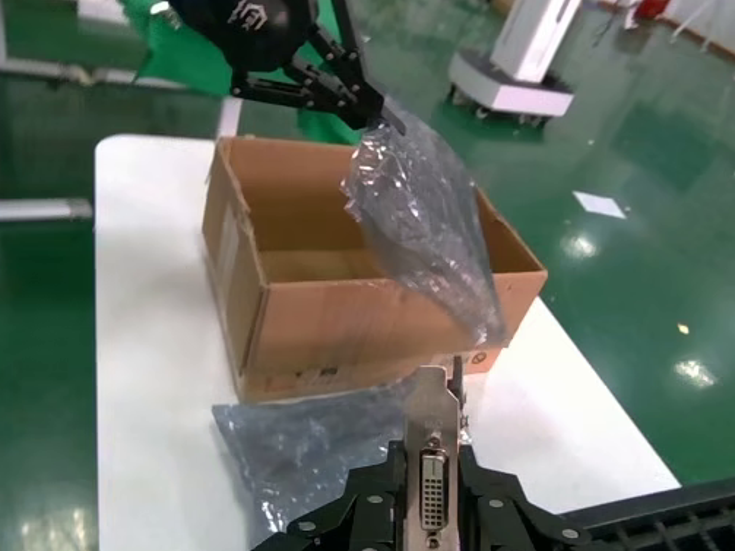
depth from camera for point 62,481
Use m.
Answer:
1.157 meters, roughly.
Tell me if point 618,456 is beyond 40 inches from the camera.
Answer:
no
